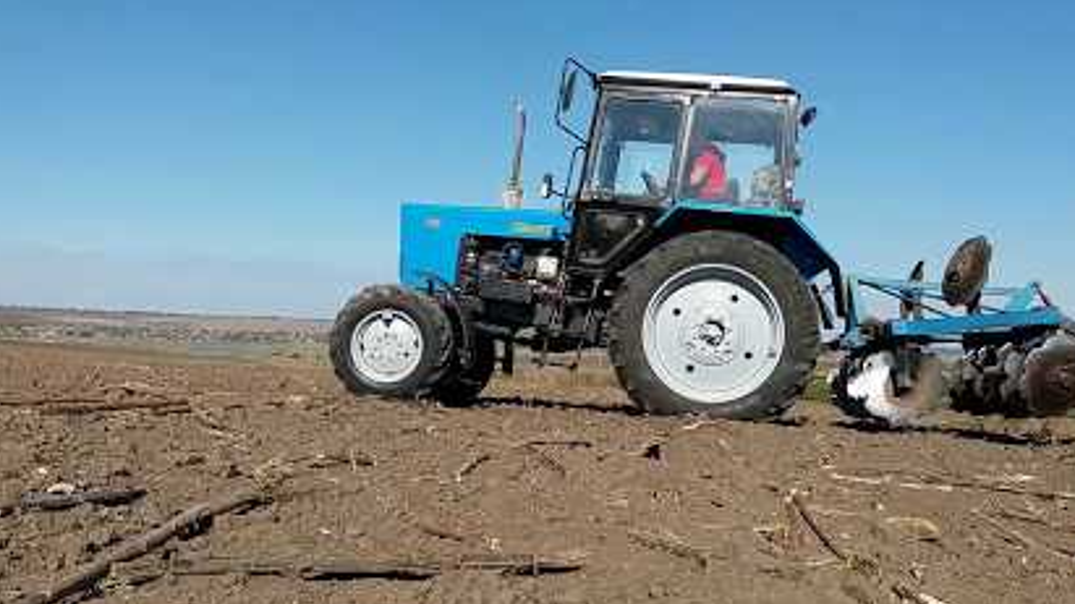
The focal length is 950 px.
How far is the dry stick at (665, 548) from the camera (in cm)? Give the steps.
Opposite edges: (630, 531), (710, 561)
Real size ≈ 29.6 cm
Size in the image = √((710 − 630)² + (561 − 531)²) = 85 px
Distance = focal length × real size / size in the image = 950 × 29.6 / 85 = 330.8 cm
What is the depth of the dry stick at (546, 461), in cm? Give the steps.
Opposite edges: (525, 442), (566, 475)
Real size ≈ 26.6 cm
Size in the image = √((566 − 525)² + (475 − 442)²) = 53 px
Distance = focal length × real size / size in the image = 950 × 26.6 / 53 = 476.8 cm
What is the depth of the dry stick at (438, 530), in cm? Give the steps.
Opposite edges: (413, 523), (468, 539)
Real size ≈ 20.2 cm
Size in the image = √((468 − 413)² + (539 − 523)²) = 57 px
Distance = focal length × real size / size in the image = 950 × 20.2 / 57 = 336.7 cm
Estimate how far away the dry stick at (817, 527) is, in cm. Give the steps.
Opposite edges: (789, 492), (844, 561)
Real size ≈ 34.6 cm
Size in the image = √((844 − 789)² + (561 − 492)²) = 88 px
Distance = focal length × real size / size in the image = 950 × 34.6 / 88 = 373.5 cm
